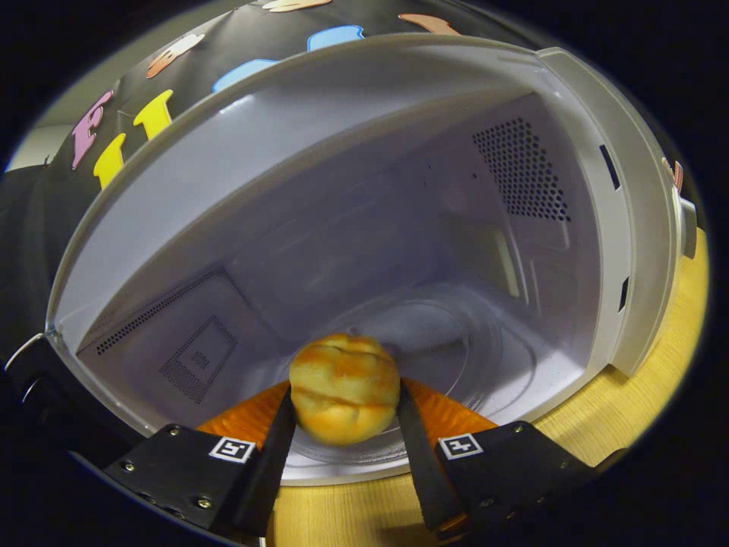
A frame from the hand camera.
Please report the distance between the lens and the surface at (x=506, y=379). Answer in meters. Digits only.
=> 0.128
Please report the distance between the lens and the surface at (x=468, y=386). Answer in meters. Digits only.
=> 0.139
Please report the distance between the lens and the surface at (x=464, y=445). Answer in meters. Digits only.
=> 0.061
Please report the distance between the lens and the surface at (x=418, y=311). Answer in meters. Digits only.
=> 0.242
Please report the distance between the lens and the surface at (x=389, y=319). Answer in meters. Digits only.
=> 0.253
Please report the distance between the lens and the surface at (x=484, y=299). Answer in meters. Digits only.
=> 0.203
